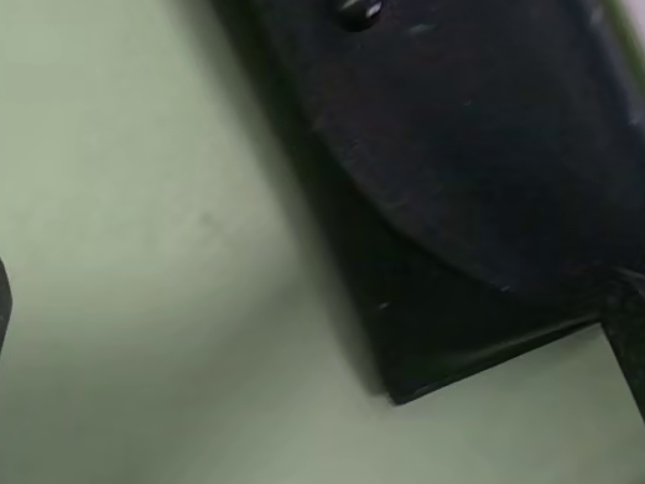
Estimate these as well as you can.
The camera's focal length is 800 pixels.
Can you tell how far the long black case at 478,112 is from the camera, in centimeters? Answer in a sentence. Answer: The long black case at 478,112 is at a depth of 16.3 cm.
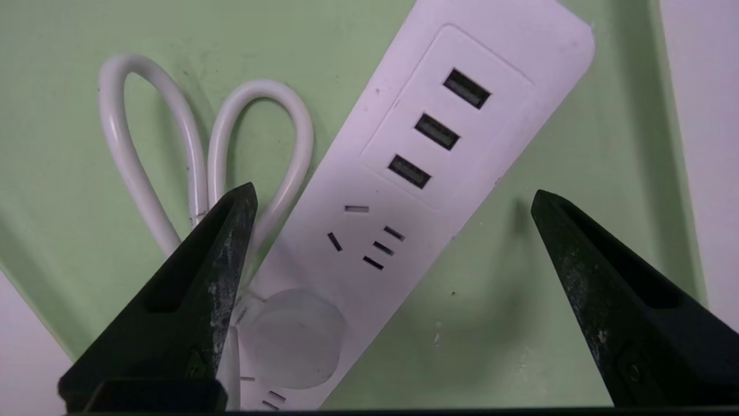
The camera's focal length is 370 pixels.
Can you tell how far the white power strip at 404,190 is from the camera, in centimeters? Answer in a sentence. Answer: The white power strip at 404,190 is at a depth of 11.4 cm.
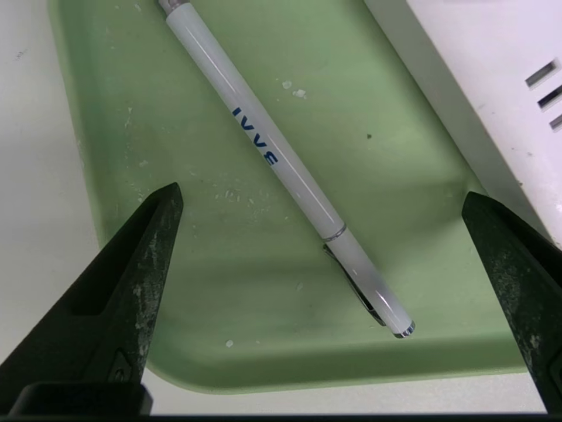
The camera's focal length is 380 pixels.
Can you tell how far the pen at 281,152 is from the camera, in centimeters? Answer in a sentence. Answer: The pen at 281,152 is at a depth of 11.7 cm.
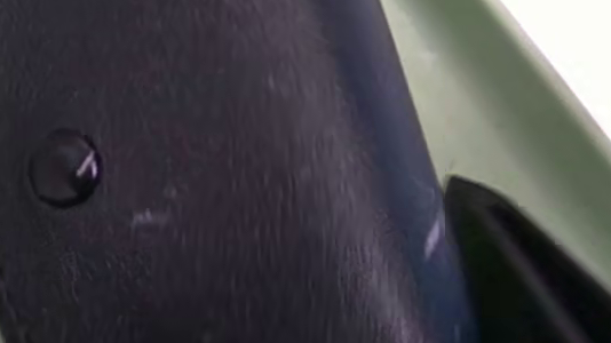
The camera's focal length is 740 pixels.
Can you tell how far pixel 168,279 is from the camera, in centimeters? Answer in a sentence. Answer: Pixel 168,279 is at a depth of 8.7 cm.
